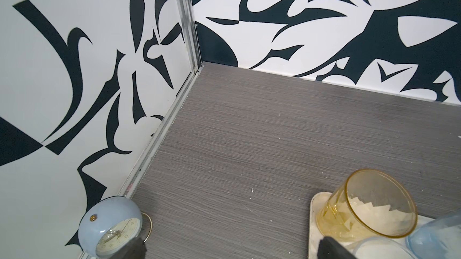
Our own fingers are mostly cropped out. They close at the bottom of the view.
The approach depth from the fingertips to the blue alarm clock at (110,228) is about 12.9 cm.
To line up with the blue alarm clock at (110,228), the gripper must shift left.
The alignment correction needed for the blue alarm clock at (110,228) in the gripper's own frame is 17.5 cm to the left and 13.7 cm down.
